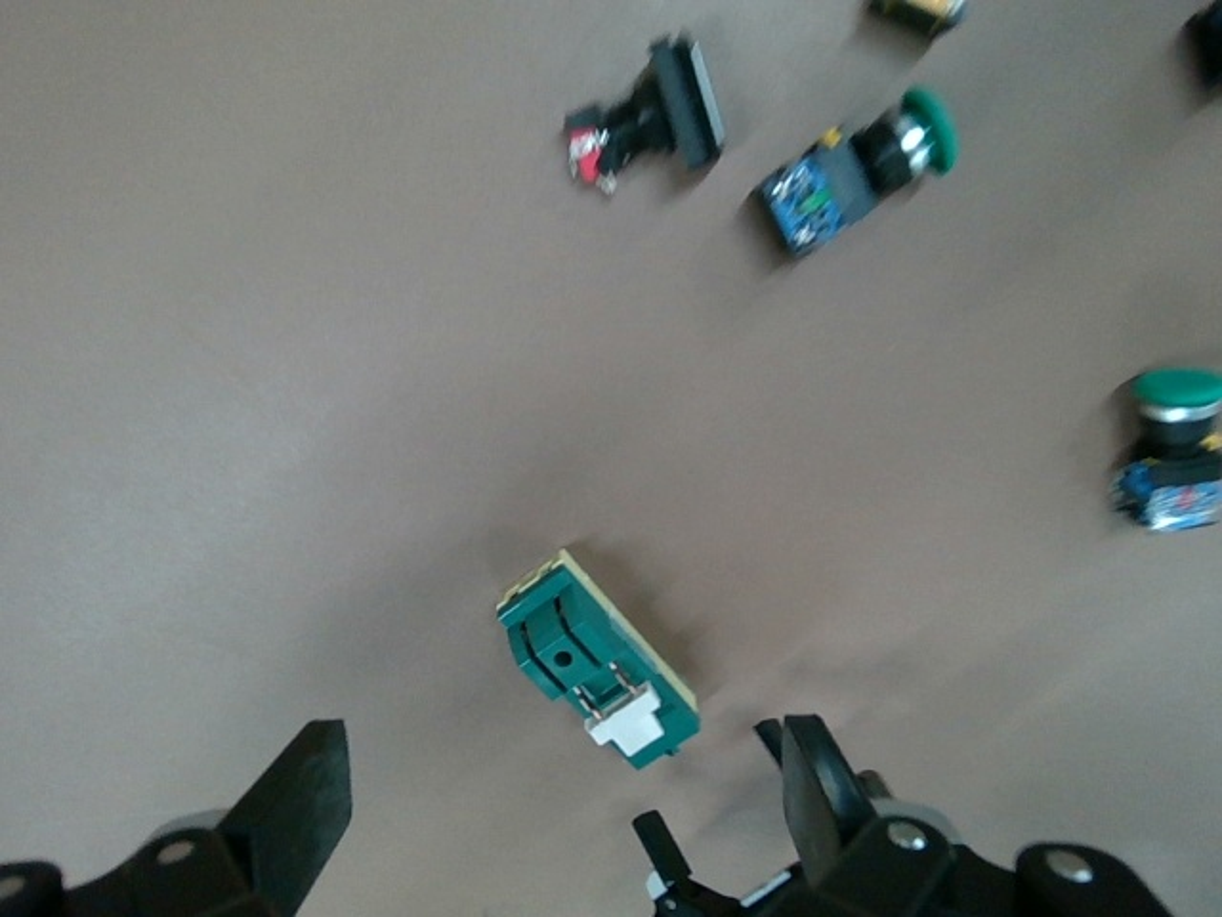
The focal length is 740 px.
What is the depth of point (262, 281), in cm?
33.8
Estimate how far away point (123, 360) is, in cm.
34.7
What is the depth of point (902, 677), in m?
0.42
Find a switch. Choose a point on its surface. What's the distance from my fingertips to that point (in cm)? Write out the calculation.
Where the fingertips would meet: at (566, 730), depth ≈ 16.4 cm
Switch: at (594, 661), depth ≈ 35.5 cm
Ahead = object depth − fingertip depth = 35.5 − 16.4 = 19.1 cm
Right of the fingertips ≈ 0.1 cm
Down from the fingertips ≈ 3.6 cm
Distance = √(ahead² + right² + down²) = √(19.1² + 0.1² + 3.6²) = 19.4 cm
